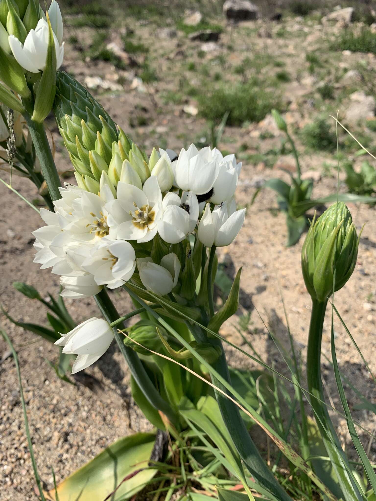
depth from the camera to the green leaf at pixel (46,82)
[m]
About 0.214m from the camera.

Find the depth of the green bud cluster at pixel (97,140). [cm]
It's about 20.6cm away.

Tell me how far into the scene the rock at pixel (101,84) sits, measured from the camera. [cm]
I'd estimate 148.7cm.

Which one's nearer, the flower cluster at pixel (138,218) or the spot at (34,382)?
That would be the flower cluster at pixel (138,218).

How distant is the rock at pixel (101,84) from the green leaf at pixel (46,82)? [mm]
Approximately 1401mm.

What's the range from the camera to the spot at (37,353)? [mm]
Looks like 477mm.

